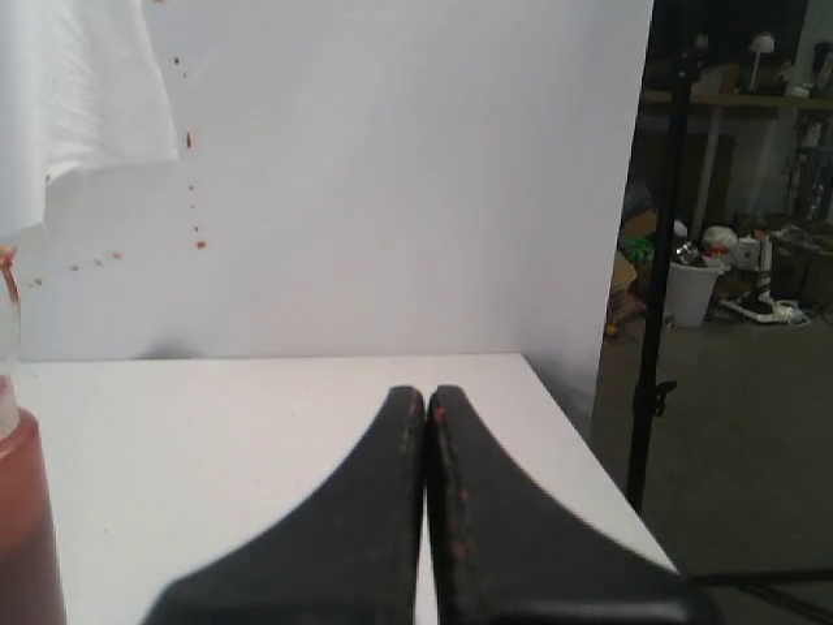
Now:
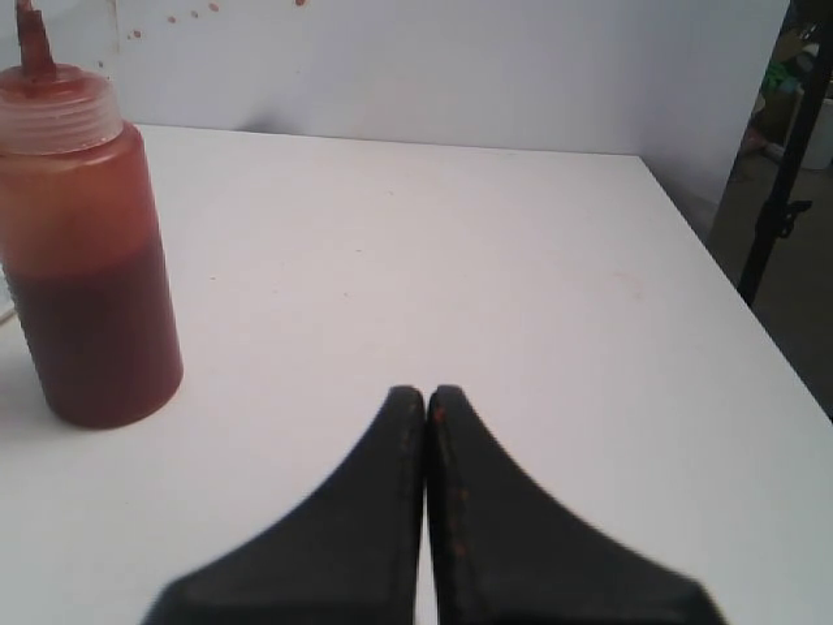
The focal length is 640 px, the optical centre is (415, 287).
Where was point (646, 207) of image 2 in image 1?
[529, 405]
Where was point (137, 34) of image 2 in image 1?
[38, 282]
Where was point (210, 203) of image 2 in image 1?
[107, 447]
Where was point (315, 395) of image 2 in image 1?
out of view
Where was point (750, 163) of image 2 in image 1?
[633, 324]
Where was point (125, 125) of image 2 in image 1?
[22, 416]
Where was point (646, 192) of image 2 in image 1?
[528, 389]
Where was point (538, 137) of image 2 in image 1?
[428, 344]
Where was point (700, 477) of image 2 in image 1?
out of view
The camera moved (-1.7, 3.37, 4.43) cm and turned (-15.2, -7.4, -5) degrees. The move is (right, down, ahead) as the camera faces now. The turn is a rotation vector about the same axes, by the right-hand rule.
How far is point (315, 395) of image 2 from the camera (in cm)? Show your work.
Match in image 1: out of view, so can't triangulate
Estimated depth ≈ 35.4 cm
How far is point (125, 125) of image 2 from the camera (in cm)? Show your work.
Match in image 1: (22, 416)
Lens distortion: small
Corrected for the turn = (22, 416) rotated by (15.2, 7.4, 5) degrees = (130, 213)
Parallax in y = 213 - 125 = 88 px
Pixels from centre = 213 - 287 = -74 px
Depth = (focal length × move down - pixels from centre × move ahead) / parallax = (640 × 3.37 - (-74) × 4.43) / 88 = (2156.8 - (-327.82)) / 88 = 2484.62 / 88 = 28.2 cm
